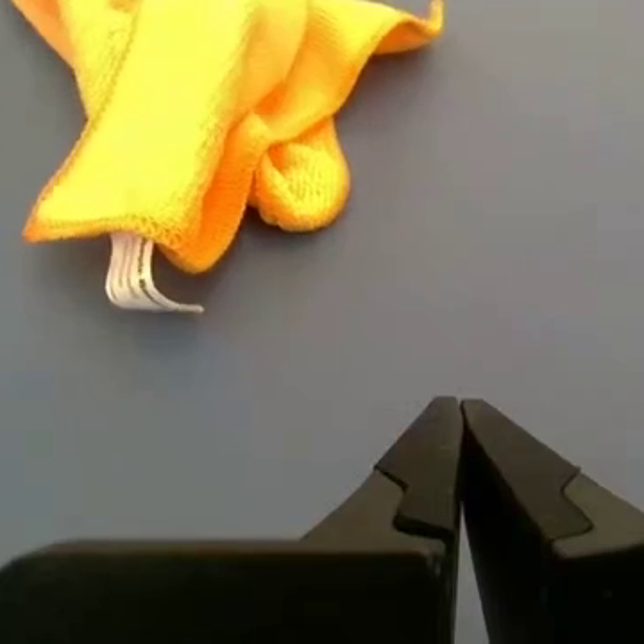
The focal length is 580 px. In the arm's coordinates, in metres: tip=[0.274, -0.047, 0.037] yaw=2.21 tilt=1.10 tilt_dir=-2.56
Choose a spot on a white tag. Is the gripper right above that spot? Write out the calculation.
White tag: pixel (138, 278)
Where the gripper would land: (421, 515)
Gap right in the image ≈ -0.077 m
Gap up in the image ≈ 0.055 m
Image right, in the arm's axes = (cos(yaw), sin(yaw)) = (cos(2.21), sin(2.21)) = (-0.597, 0.803)
Image up, in the arm's axes = (-sin(yaw), cos(yaw)) = (-0.803, -0.597)
Move = gap right · image right + gap up · image up = -0.077 · (-0.597, 0.803) + 0.055 · (-0.803, -0.597) = (0.002, -0.095) m
Target = tip + move = (0.274, -0.047) + (0.002, -0.095) = (0.276, -0.142) m
Length of the move = √(0.002² + (-0.095)²) = 0.095 m
Lined up (within 0.02 m)? 0.095 ≥ 0.02, so no
